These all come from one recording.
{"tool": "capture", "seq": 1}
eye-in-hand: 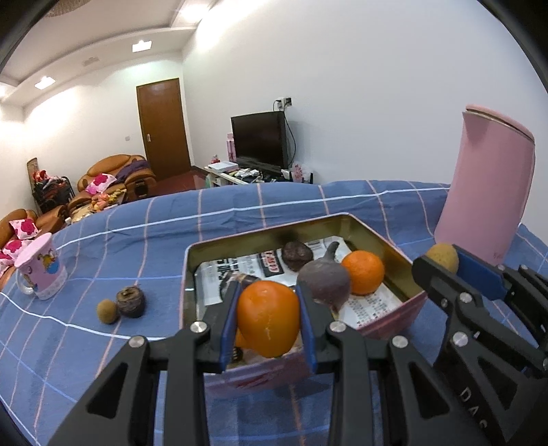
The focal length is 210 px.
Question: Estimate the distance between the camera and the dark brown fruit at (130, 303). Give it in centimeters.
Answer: 18.1 cm from the camera.

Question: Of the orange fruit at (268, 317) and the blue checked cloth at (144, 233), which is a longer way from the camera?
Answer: That would be the blue checked cloth.

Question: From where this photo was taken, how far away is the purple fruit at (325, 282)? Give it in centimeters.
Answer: Close to 15.9 cm.

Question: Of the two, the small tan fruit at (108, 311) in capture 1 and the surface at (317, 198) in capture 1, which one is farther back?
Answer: The more distant is the surface at (317, 198) in capture 1.

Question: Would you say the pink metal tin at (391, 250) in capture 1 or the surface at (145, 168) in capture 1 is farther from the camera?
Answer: The surface at (145, 168) in capture 1, by depth.

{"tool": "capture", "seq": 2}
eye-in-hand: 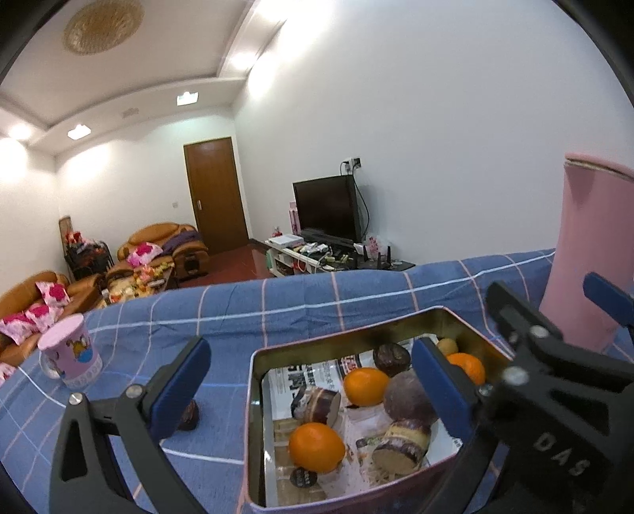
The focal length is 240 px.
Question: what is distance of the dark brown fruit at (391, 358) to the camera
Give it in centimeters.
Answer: Estimated at 20.1 cm.

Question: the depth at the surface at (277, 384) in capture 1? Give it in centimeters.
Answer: 12.1 cm or so.

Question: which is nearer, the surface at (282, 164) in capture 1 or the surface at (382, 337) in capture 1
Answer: Pretty sure it's the surface at (382, 337) in capture 1.

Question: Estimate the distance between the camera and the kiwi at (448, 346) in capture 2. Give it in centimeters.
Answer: I'd estimate 19.7 cm.

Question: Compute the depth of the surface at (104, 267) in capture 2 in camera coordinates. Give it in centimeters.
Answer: The depth is 277.4 cm.

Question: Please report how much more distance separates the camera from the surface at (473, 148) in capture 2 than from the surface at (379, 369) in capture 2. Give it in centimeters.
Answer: 59.1 cm.

